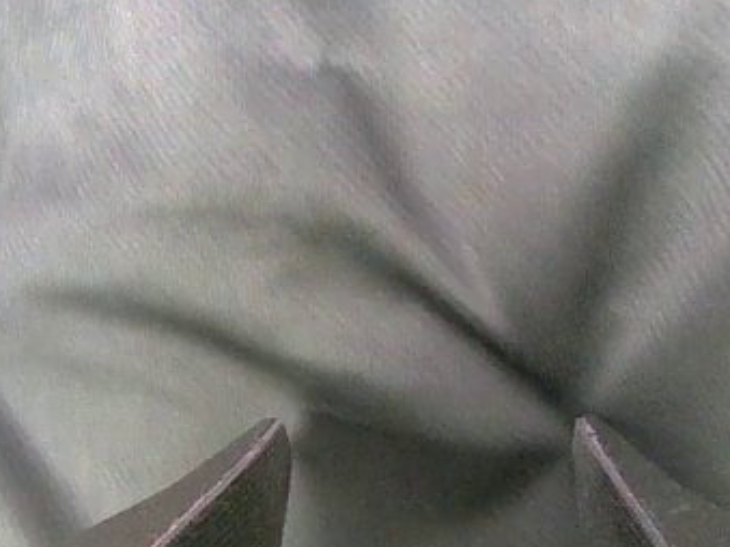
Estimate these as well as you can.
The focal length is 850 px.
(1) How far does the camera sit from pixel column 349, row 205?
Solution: ~6.1 in
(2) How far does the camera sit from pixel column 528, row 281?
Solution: ~5.8 in
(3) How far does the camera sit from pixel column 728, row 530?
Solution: ~3.4 in
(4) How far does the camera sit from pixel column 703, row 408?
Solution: ~5.6 in
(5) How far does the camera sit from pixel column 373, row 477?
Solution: ~6.3 in
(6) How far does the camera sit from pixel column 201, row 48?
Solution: ~6.3 in
